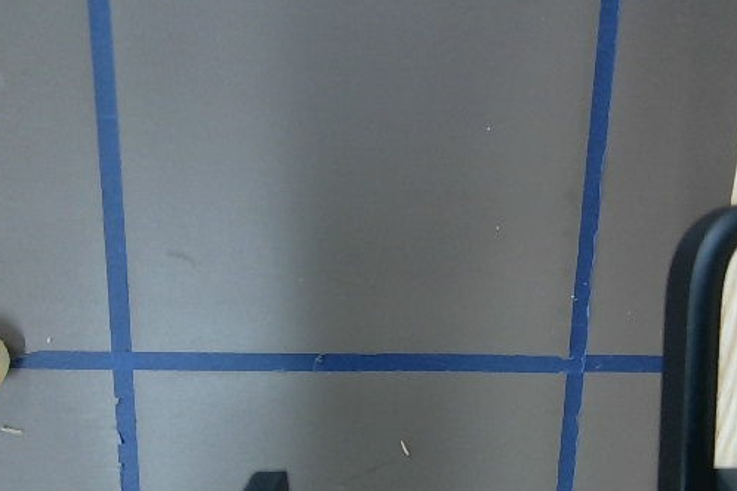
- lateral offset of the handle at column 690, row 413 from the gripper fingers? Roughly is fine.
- Right by 4 centimetres
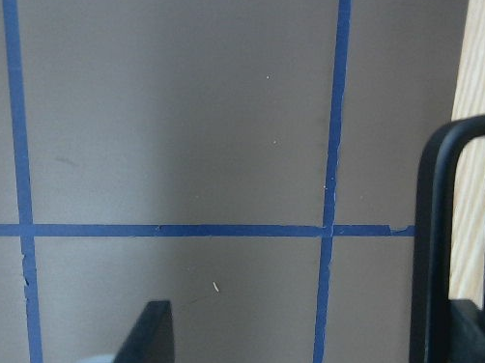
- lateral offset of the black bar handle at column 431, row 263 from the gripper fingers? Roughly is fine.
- Right by 4 centimetres
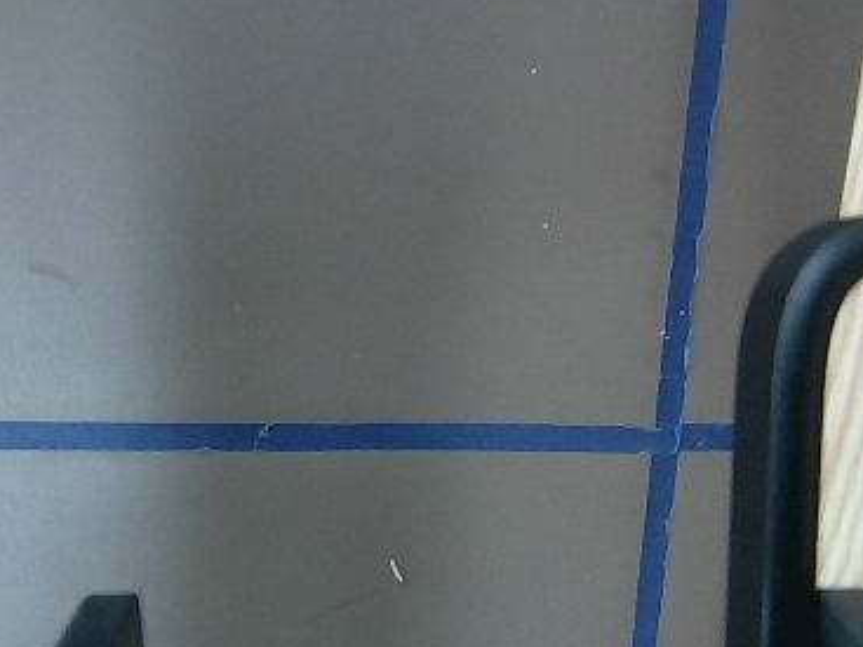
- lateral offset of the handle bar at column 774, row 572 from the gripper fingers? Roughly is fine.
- Right by 4 centimetres
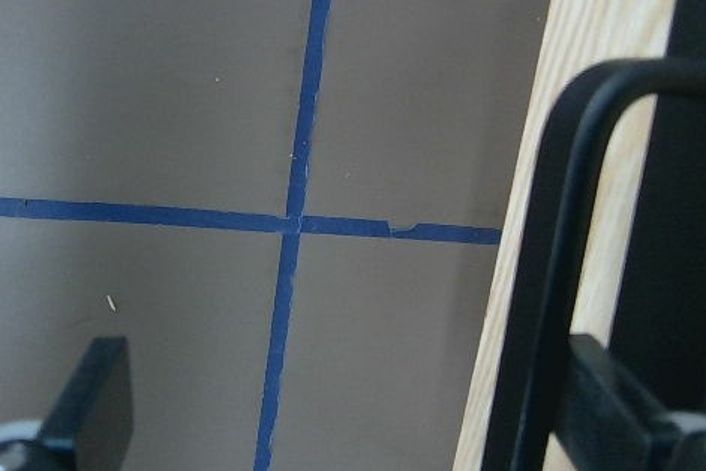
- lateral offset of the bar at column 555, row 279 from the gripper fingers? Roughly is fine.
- Right by 4 centimetres
